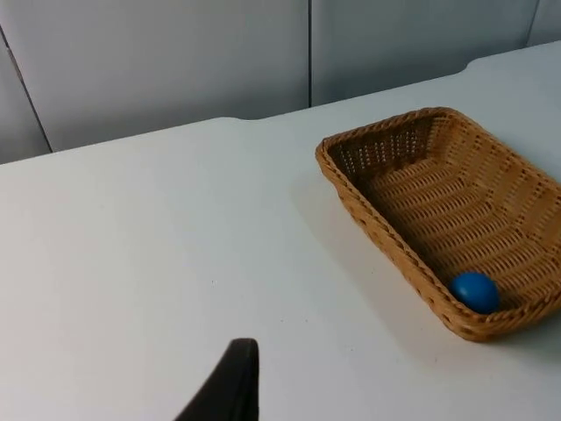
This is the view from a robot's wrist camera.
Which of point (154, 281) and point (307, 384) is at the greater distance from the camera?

point (154, 281)

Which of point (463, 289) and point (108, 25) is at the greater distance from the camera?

point (108, 25)

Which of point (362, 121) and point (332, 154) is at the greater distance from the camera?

point (362, 121)

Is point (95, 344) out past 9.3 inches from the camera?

yep

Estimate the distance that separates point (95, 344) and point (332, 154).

approximately 12.6 inches

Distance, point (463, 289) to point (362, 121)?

approximately 14.2 inches

